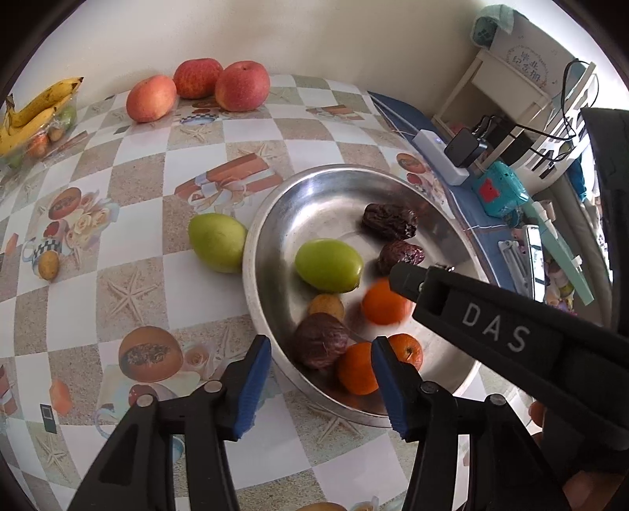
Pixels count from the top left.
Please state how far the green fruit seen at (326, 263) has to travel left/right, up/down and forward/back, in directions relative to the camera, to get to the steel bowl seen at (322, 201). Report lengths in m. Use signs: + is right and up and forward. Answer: -0.002, +0.061, +0.051
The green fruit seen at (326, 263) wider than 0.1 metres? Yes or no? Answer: no
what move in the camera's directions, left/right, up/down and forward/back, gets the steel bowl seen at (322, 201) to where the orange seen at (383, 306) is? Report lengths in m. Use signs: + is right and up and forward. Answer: +0.043, -0.091, -0.048
